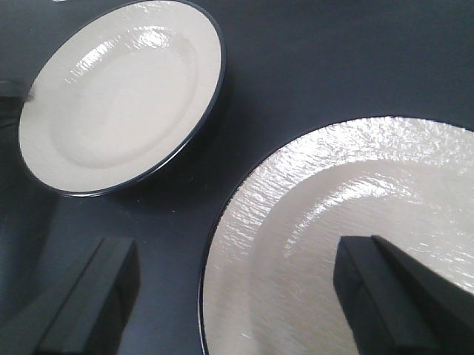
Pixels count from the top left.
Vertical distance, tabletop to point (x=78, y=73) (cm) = 4
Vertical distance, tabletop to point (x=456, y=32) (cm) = 0
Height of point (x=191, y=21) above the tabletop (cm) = 6
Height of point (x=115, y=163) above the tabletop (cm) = 5
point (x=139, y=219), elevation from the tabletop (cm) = 0
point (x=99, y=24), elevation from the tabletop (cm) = 6
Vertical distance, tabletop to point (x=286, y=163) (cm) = 5
